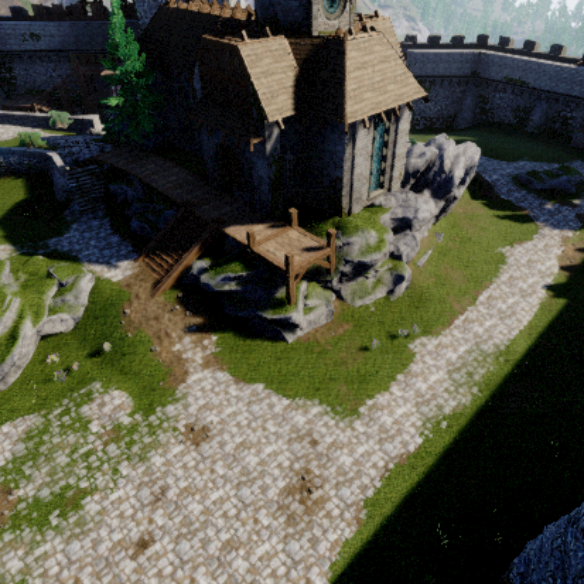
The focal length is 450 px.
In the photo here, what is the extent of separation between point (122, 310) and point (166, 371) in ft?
14.7

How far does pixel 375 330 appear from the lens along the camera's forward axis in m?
24.9

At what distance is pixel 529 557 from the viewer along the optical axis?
12.2 metres

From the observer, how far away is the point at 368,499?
17.8 m

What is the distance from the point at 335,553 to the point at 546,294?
1980 centimetres

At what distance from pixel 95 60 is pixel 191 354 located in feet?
141

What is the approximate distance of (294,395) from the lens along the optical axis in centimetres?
2167

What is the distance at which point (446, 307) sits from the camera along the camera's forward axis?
85.6 ft

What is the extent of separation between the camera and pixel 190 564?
16.3m

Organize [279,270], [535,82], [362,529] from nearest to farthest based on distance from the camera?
[362,529] → [279,270] → [535,82]

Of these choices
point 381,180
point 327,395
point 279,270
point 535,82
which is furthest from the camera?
point 535,82

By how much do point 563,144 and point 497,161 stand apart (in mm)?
10148

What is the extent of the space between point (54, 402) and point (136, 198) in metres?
13.8

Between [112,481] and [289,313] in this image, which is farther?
[289,313]

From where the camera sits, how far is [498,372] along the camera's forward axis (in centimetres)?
2243

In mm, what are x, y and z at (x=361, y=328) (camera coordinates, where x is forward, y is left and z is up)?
(24973, -3883, -2024)

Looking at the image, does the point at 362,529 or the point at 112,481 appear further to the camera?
the point at 112,481

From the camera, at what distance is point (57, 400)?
22.0 metres

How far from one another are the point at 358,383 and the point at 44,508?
13830 mm

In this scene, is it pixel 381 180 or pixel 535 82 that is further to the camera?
pixel 535 82

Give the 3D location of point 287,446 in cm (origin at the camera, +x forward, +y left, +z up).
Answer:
(1963, 14, -659)

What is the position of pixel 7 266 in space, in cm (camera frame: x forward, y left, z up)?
(2536, 1541, 141)

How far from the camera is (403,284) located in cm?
2631
